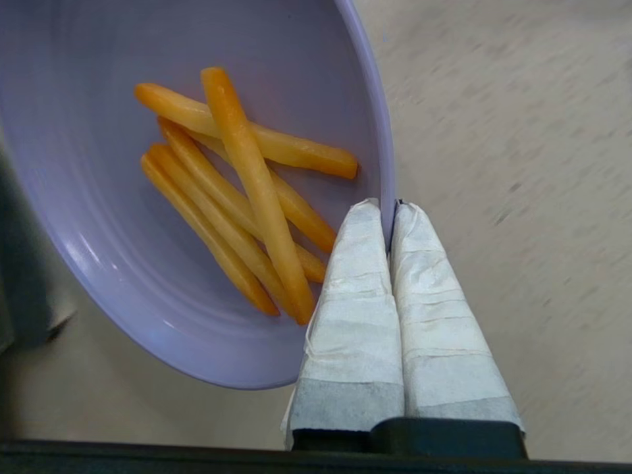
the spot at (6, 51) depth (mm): 191
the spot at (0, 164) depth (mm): 284
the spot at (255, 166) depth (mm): 167
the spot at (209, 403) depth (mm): 307
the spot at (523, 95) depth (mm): 185
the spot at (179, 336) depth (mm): 215
